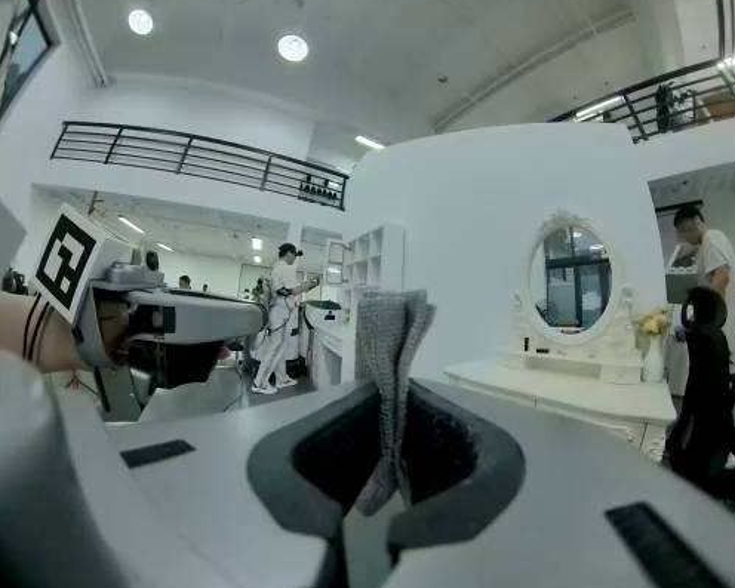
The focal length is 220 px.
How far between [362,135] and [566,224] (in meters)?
5.28

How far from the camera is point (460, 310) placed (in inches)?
61.37

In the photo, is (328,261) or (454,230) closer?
(454,230)

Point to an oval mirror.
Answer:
(574,276)

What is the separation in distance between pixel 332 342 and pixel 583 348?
201.0cm

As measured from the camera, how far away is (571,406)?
21.89 inches

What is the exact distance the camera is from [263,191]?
3.48 m

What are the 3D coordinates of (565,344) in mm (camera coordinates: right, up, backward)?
(973, -281, -873)

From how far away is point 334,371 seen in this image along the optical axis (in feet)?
7.65

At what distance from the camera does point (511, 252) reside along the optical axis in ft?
3.98

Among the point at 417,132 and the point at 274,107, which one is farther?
the point at 417,132

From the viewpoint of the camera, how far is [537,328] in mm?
1024

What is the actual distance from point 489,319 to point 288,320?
240.5 centimetres

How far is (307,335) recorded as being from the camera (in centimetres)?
321.4

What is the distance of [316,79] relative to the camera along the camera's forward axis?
357.4cm

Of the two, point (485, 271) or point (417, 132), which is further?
point (417, 132)

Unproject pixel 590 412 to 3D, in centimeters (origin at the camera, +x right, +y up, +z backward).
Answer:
(70.3, -41.7, -48.9)

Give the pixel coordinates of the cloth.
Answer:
(390, 339)

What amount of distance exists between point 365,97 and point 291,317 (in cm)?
512.8
